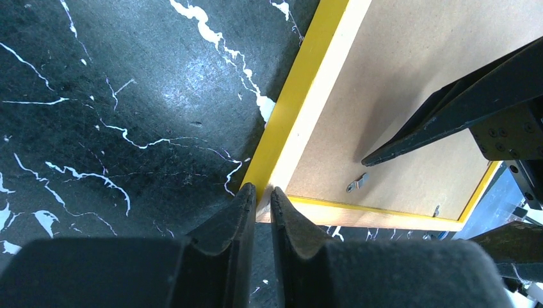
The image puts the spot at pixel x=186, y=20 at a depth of 11.1 cm.
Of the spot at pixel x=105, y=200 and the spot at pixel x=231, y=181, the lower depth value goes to the spot at pixel x=105, y=200.
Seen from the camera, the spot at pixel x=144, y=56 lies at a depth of 10.7 cm.
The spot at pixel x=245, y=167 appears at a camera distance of 15.8 cm.
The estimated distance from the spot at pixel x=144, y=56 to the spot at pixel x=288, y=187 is 10.6 cm.
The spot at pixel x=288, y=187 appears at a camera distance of 17.1 cm.
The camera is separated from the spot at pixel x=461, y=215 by 41.2 cm.
